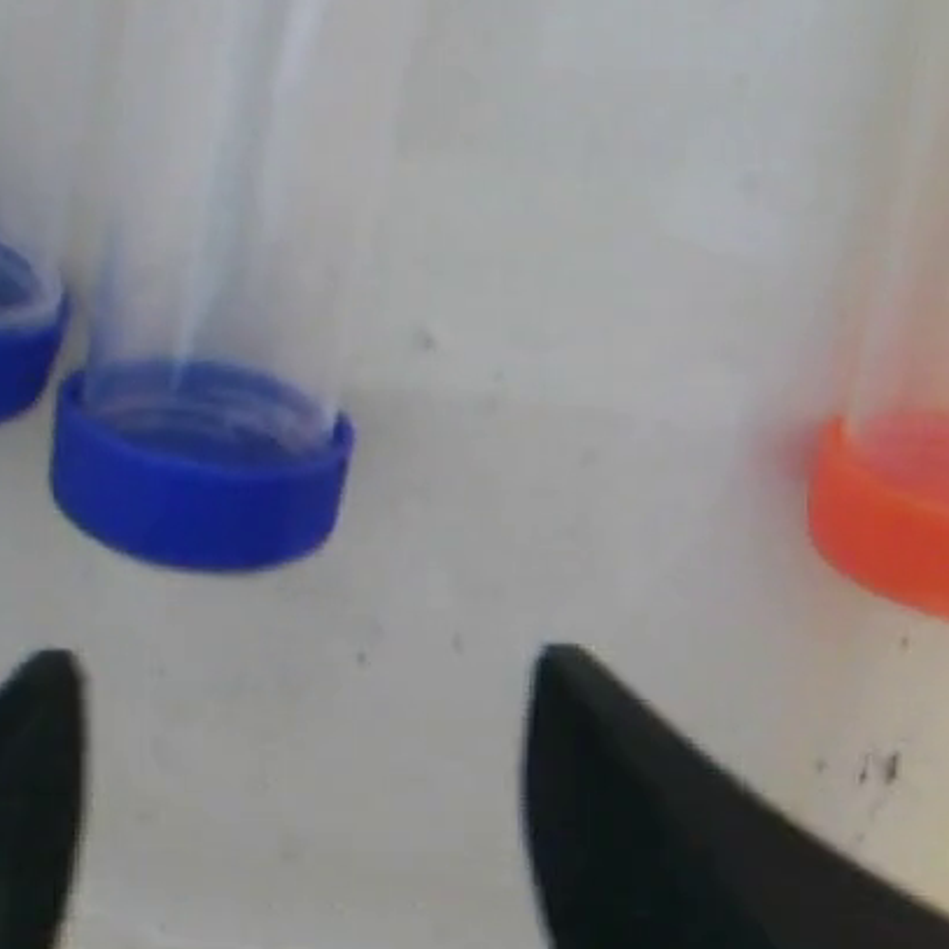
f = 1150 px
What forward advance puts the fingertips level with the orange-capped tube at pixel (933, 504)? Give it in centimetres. Looks like 0.8cm.
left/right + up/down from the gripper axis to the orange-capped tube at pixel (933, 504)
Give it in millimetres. Move 65mm to the right and 22mm up.
